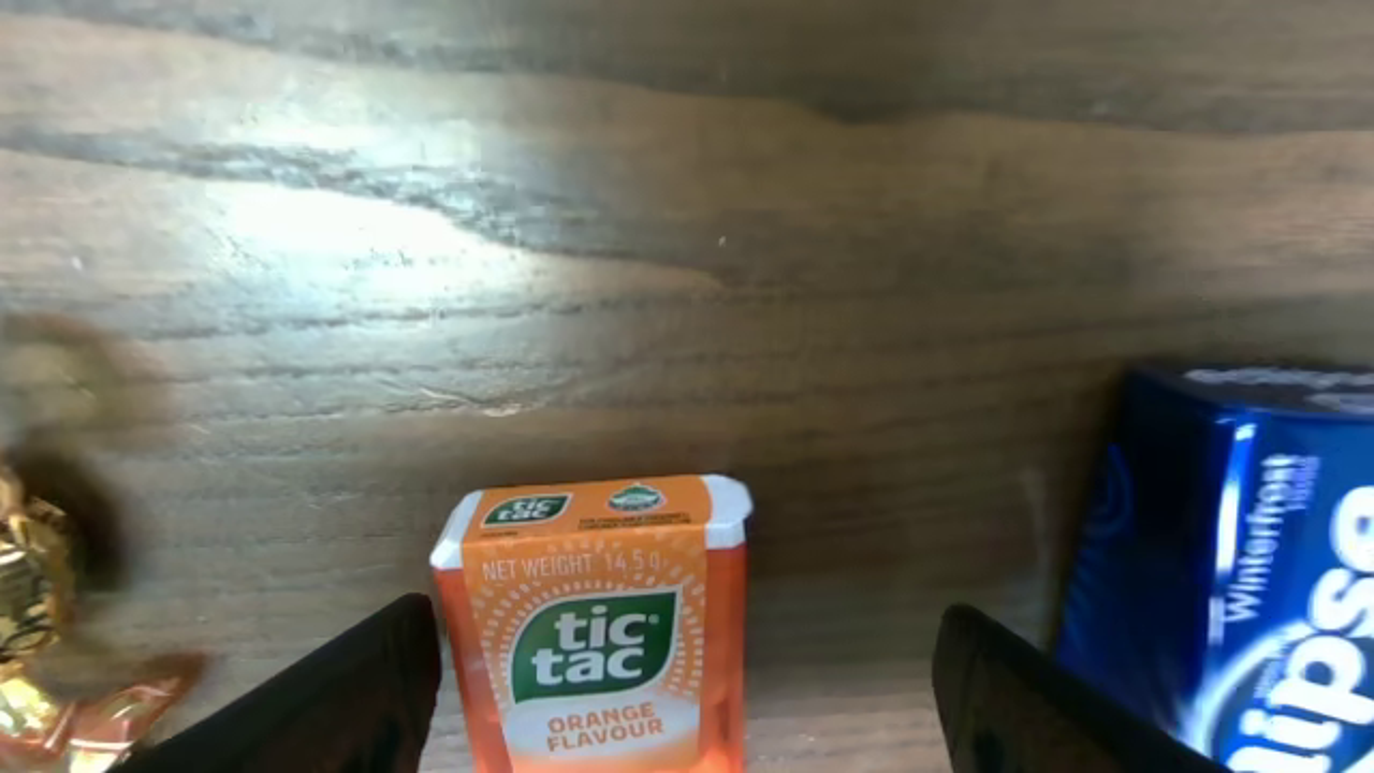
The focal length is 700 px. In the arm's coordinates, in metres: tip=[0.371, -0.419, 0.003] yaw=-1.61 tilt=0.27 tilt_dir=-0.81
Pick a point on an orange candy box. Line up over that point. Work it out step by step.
Orange candy box: at (591, 625)
Spot straight below the gripper: (673, 645)
Gap right in the picture ~ -0.011 m
Gap up in the picture ~ 0.011 m
Picture right, in the arm's axes = (cos(yaw), sin(yaw)) = (cos(-1.61), sin(-1.61)) = (-0.039, -0.999)
Picture up, in the arm's axes = (-sin(yaw), cos(yaw)) = (0.999, -0.039)
Move = gap right * picture right + gap up * picture up = -0.011 * (-0.039, -0.999) + 0.011 * (0.999, -0.039) = (0.011, 0.011) m
Goal = tip + move = (0.371, -0.419) + (0.011, 0.011) = (0.382, -0.408) m
Length of the move = sqrt(0.011**2 + 0.011**2) = 0.016 m
Lined up before moving (within 0.02 m)? 0.016 < 0.02, so yes
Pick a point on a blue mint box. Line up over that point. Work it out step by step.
Blue mint box: at (1224, 561)
Spot straight below the gripper: (673, 645)
Gap right in the picture ~ 0.061 m
Gap up in the picture ~ 0.019 m
Picture right, in the arm's axes = (cos(yaw), sin(yaw)) = (cos(-1.61), sin(-1.61)) = (-0.039, -0.999)
Picture up, in the arm's axes = (-sin(yaw), cos(yaw)) = (0.999, -0.039)
Move = gap right * picture right + gap up * picture up = 0.061 * (-0.039, -0.999) + 0.019 * (0.999, -0.039) = (0.017, -0.062) m
Goal = tip + move = (0.371, -0.419) + (0.017, -0.062) = (0.388, -0.481) m
Length of the move = sqrt(0.017**2 + (-0.062)**2) = 0.064 m
Lined up before moving (within 0.02 m)? 0.064 >= 0.02, so no
